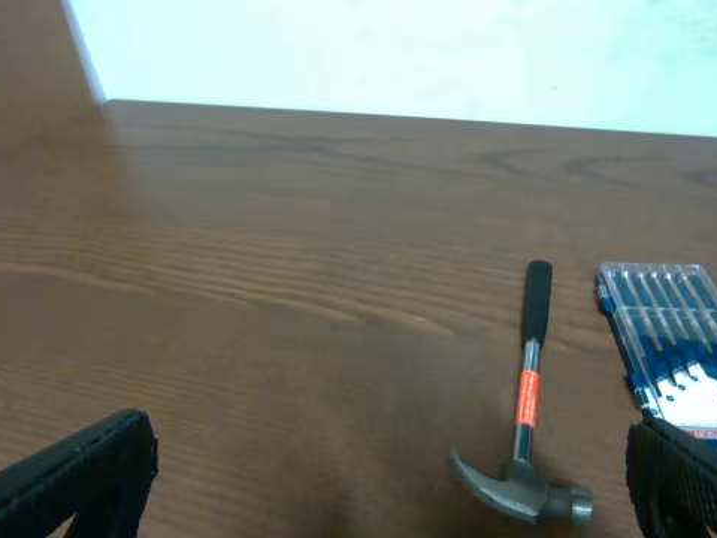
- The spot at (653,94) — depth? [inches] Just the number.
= 19.4
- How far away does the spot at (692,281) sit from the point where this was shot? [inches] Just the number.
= 11.8
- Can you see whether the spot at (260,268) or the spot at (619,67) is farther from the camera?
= spot at (619,67)
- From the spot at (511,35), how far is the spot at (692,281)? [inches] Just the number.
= 13.2
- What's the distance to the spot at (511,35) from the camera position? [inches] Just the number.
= 19.9
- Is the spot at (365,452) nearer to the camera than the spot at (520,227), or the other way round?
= spot at (365,452)
